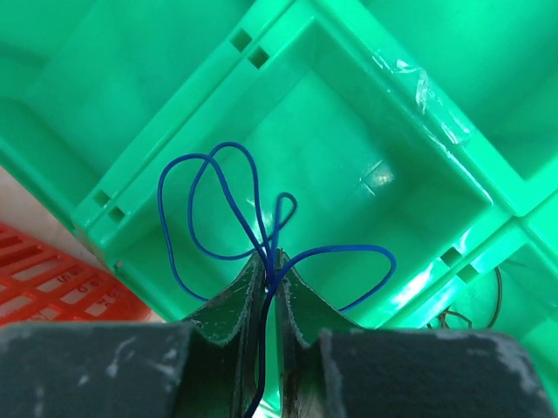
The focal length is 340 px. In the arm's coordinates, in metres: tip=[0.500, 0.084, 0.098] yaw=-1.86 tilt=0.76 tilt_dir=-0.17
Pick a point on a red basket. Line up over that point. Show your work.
Red basket: pixel (47, 285)
Spot straight below the gripper: (284, 229)
Error right in the picture ≈ -0.126 m
Error up in the picture ≈ -0.025 m
Picture right, in the arm's axes = (cos(yaw), sin(yaw)) = (cos(-1.86), sin(-1.86)) = (-0.285, -0.958)
Picture up, in the arm's axes = (-sin(yaw), cos(yaw)) = (0.958, -0.285)
Move = error right · picture right + error up · picture up = -0.126 · (-0.285, -0.958) + (-0.025) · (0.958, -0.285) = (0.012, 0.128) m
New position = tip + move = (0.500, 0.084) + (0.012, 0.128) = (0.512, 0.212) m
Distance to move = √(0.012² + 0.128²) = 0.129 m
Lined up before moving (within 0.02 m)? 0.129 ≥ 0.02, so no
